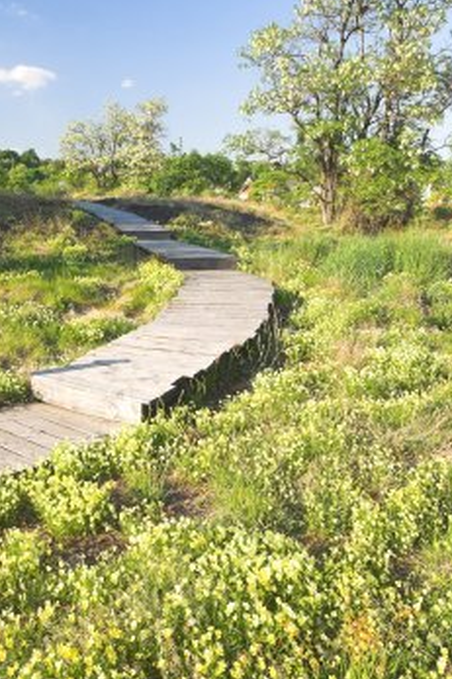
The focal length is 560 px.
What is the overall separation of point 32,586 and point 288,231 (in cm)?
2032

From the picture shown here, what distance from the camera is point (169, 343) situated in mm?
8059

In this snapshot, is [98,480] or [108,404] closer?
[98,480]

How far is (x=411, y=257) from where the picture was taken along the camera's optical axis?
41.1 feet

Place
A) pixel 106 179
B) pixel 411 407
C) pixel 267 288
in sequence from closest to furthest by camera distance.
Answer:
1. pixel 411 407
2. pixel 267 288
3. pixel 106 179

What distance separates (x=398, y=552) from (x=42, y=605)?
2388 mm

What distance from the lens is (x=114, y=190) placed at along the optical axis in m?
42.2

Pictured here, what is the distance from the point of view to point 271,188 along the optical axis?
28175 mm

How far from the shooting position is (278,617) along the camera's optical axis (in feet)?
9.98

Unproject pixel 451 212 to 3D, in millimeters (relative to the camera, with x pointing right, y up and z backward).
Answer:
(11824, 6794, -31145)

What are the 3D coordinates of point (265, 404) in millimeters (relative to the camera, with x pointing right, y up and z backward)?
(416, -718, -6349)

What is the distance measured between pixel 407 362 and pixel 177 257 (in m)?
8.09

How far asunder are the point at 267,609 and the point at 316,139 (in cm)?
2381

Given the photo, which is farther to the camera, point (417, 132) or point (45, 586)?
point (417, 132)

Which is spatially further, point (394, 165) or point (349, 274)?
point (394, 165)

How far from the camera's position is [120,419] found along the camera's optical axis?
6.08 metres

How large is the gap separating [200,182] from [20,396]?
37.5m

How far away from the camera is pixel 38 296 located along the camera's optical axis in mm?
11010

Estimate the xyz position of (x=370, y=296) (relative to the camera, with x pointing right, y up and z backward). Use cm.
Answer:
(263, 80, -1069)

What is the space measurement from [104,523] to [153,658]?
1439mm

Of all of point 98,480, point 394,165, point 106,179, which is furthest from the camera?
point 106,179

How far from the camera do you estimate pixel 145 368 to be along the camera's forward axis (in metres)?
7.01

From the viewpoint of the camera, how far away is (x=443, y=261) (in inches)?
495
